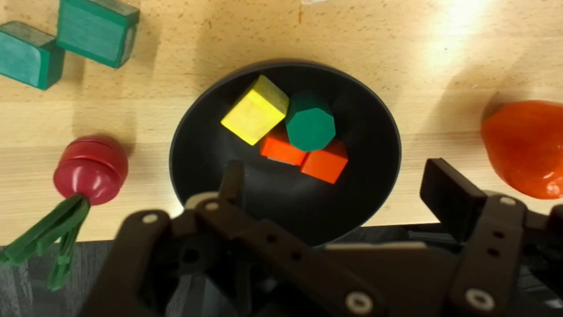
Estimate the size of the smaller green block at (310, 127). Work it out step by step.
Actual size: about 4.8 cm
Opposite edges: (303, 91), (315, 150)
Size in pixels = sqrt((315 - 303)^2 + (150 - 91)^2) = 60 px
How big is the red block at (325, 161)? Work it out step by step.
Actual size: about 3.7 cm
Opposite edges: (317, 178), (336, 140)
Size in pixels = sqrt((336 - 317)^2 + (178 - 140)^2) = 42 px
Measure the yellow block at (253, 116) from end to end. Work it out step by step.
Actual size: about 4.9 cm
Opposite edges: (237, 135), (279, 89)
Size in pixels = sqrt((279 - 237)^2 + (135 - 89)^2) = 62 px
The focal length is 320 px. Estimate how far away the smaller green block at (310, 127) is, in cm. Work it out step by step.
Distance from the camera = focal length * actual size / size in pixels = 320 * 4.8 / 60 = 25.6 cm
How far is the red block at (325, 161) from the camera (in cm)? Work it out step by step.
Distance from the camera = focal length * actual size / size in pixels = 320 * 3.7 / 42 = 28.2 cm
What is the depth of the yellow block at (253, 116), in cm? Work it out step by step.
Distance from the camera = focal length * actual size / size in pixels = 320 * 4.9 / 62 = 25.3 cm
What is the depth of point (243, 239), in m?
0.089
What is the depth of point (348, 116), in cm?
27.2
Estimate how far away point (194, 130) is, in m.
0.244
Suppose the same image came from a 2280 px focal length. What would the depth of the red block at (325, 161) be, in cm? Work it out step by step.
Distance from the camera = focal length * actual size / size in pixels = 2280 * 3.7 / 42 = 200.9 cm
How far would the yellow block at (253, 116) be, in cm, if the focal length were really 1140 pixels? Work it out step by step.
Distance from the camera = focal length * actual size / size in pixels = 1140 * 4.9 / 62 = 90.1 cm
